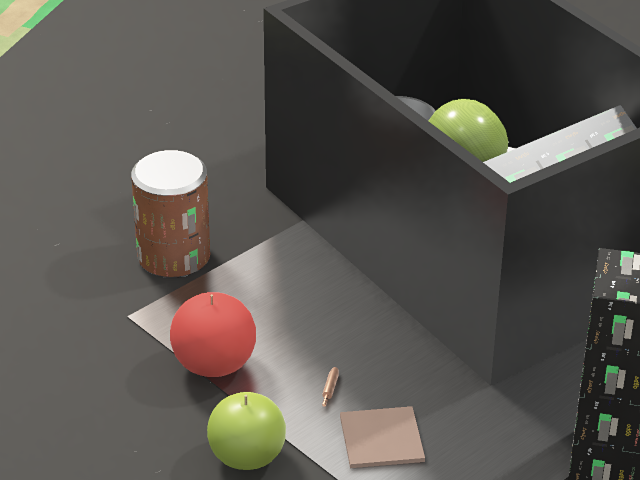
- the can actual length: 0.13 m.
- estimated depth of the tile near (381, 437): 1.54 m.
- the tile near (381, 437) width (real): 0.07 m.
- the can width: 0.07 m.
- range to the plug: 1.59 m.
